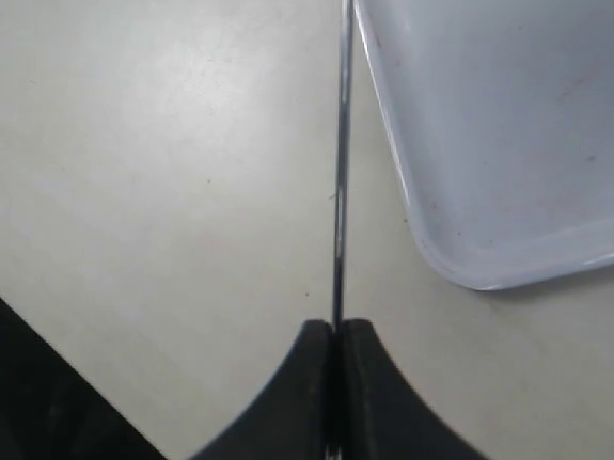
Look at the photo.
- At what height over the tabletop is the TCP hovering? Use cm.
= 11.7
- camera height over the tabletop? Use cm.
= 23.0
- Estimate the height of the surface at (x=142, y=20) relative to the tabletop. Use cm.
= 0.0
